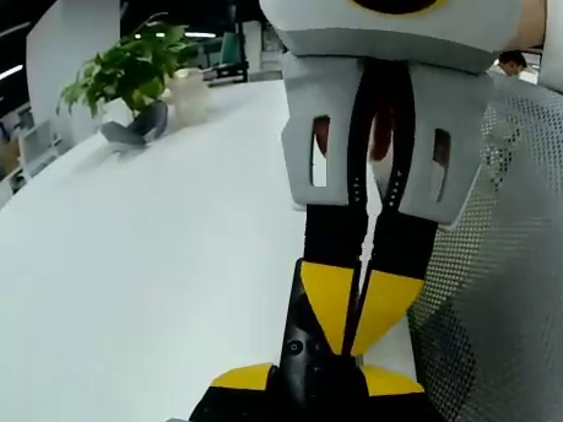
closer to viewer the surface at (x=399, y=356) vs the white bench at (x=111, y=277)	the surface at (x=399, y=356)
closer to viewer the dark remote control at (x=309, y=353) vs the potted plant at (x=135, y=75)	the dark remote control
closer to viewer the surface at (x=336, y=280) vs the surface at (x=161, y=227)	the surface at (x=336, y=280)
